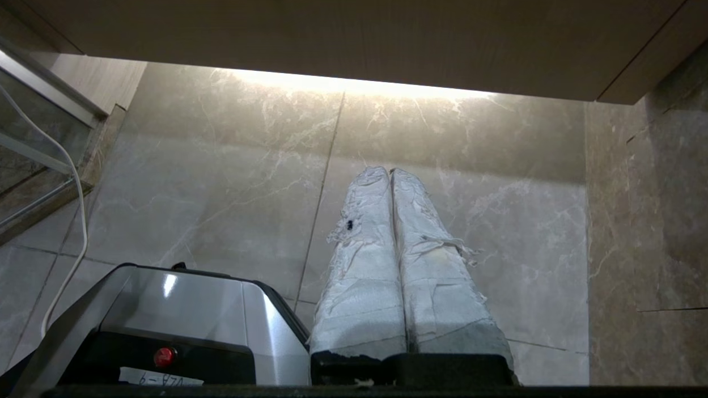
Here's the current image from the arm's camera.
closest to lens, pixel x=466, y=238 or pixel x=617, y=252: Pixel x=617, y=252.
farther of pixel x=223, y=308 and pixel x=324, y=216: Pixel x=324, y=216.
more distant of pixel x=167, y=194 / pixel x=157, y=326: Pixel x=167, y=194.
distance from pixel x=167, y=194 to pixel x=617, y=252: 37.2 in.
pixel x=218, y=343 camera range: 20.2 in.
